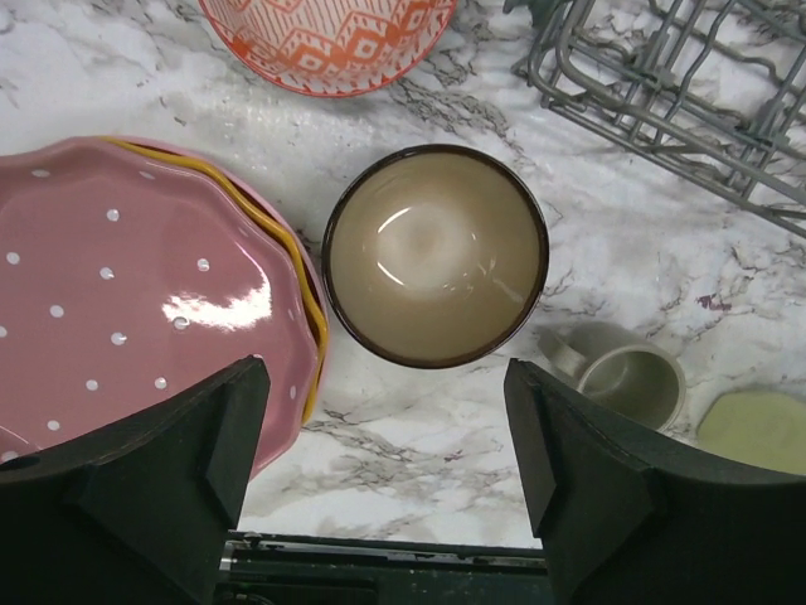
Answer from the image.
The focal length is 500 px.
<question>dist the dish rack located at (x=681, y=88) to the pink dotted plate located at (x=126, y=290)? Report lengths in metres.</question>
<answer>0.322 m.</answer>
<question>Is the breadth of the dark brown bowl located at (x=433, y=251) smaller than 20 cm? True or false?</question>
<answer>True.</answer>
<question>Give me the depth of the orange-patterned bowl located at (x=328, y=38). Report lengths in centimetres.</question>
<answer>25.3 cm.</answer>
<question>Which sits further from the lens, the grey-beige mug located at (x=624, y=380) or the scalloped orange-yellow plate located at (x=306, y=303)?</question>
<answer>The grey-beige mug.</answer>
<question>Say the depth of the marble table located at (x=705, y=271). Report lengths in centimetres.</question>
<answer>32.2 cm.</answer>
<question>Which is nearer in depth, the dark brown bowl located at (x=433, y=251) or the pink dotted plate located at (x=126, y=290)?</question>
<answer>The pink dotted plate.</answer>
